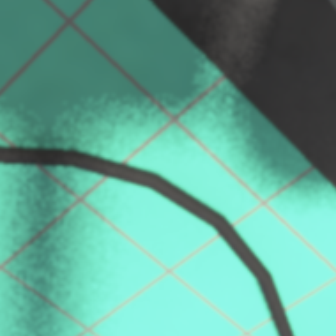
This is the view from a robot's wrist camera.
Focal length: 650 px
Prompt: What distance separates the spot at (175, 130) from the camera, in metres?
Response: 0.116 m

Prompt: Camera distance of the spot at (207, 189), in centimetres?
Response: 12.3 cm

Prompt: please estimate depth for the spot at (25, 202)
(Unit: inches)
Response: 4.9 in

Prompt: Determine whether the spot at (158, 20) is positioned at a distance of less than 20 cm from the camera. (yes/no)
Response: yes

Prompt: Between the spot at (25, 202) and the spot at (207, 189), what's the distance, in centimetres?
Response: 3.5 cm

